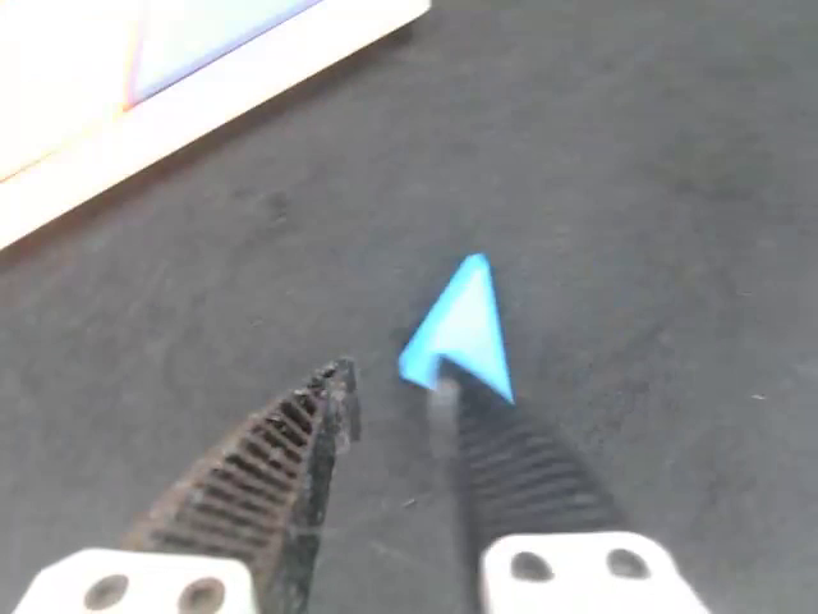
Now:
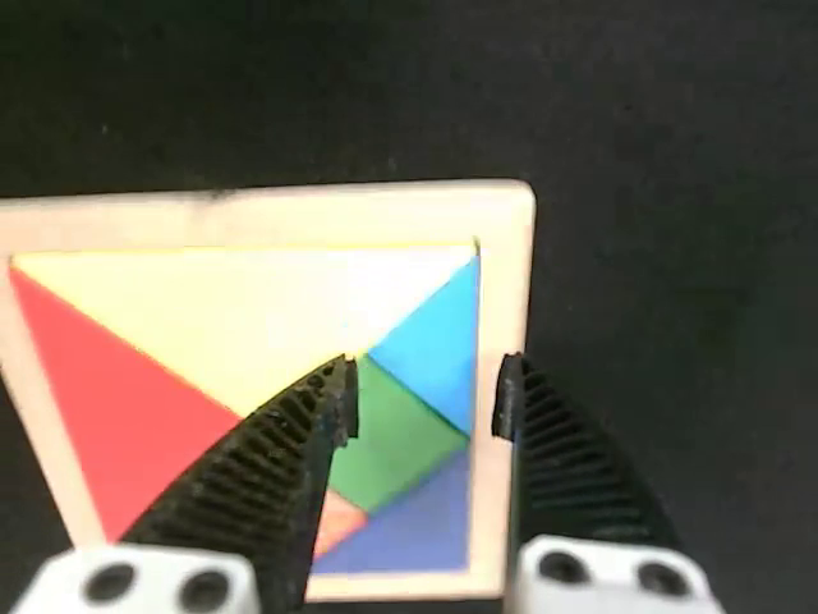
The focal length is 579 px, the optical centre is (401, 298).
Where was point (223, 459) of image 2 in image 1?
on the gripper
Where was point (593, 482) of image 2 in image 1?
on the gripper
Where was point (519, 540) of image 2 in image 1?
on the gripper
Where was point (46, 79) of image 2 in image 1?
out of view
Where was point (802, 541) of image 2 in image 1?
out of view
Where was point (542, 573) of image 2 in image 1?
on the gripper
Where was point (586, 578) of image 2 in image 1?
on the gripper
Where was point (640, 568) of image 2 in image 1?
on the gripper
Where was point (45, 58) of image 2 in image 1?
out of view
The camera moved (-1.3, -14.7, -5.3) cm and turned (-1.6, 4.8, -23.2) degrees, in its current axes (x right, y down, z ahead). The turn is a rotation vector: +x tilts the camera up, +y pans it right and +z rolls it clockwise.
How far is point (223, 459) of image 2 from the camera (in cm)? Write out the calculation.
In image 1: it moves with the camera, so can't triangulate
Estimated depth ≈ 9.8 cm
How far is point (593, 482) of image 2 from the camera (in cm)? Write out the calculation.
In image 1: it moves with the camera, so can't triangulate
Estimated depth ≈ 9.4 cm
